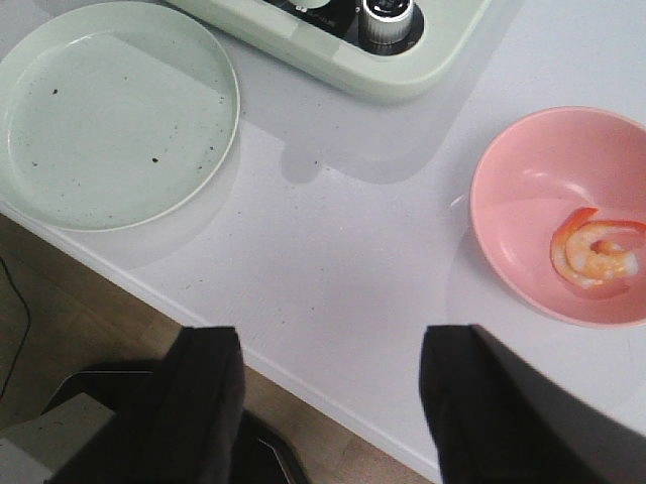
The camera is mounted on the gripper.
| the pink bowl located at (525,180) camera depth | 339 mm |
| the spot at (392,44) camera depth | 321 mm |
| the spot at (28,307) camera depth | 1165 mm |
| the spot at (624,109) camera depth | 375 mm |
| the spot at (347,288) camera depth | 334 mm |
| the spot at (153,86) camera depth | 378 mm |
